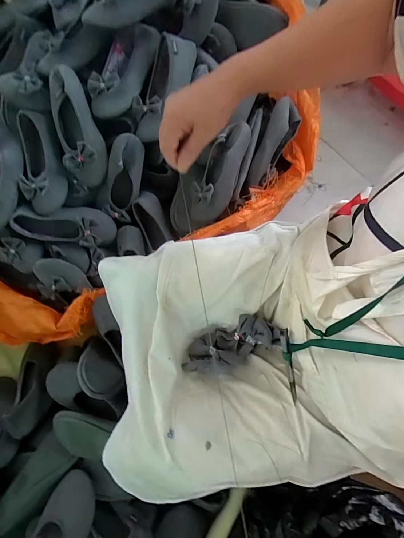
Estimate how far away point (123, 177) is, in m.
0.643
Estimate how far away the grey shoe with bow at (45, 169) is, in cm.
65.9
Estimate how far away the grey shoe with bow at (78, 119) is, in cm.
63.4
